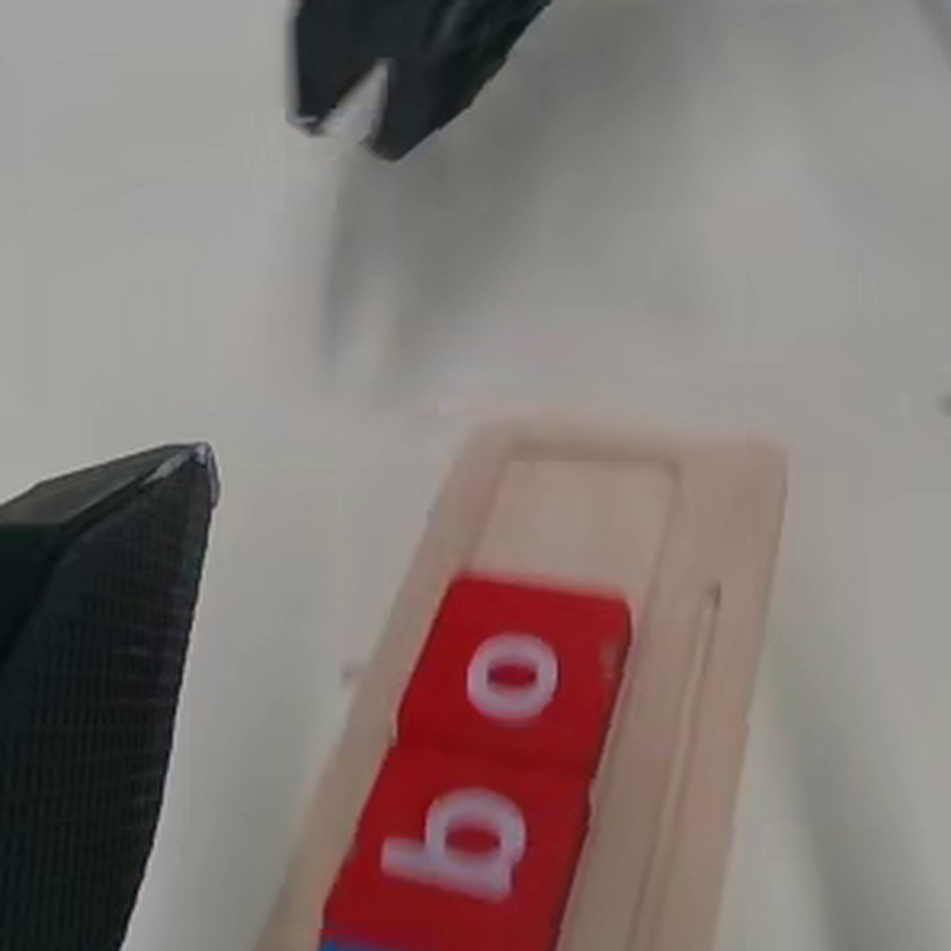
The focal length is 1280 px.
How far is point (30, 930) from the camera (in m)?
0.07
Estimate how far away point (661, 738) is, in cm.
18.2
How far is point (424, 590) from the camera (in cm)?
20.7
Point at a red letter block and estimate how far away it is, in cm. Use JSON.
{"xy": [523, 661], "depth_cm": 18.0}
